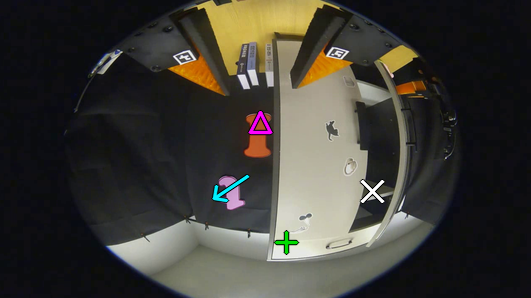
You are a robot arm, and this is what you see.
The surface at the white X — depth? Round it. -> 38cm
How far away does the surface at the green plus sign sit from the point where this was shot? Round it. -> 35cm
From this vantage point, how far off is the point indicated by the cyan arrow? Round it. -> 83cm
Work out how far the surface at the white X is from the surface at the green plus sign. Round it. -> 39cm
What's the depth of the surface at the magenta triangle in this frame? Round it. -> 74cm
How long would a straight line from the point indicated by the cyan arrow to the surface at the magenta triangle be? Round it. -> 65cm
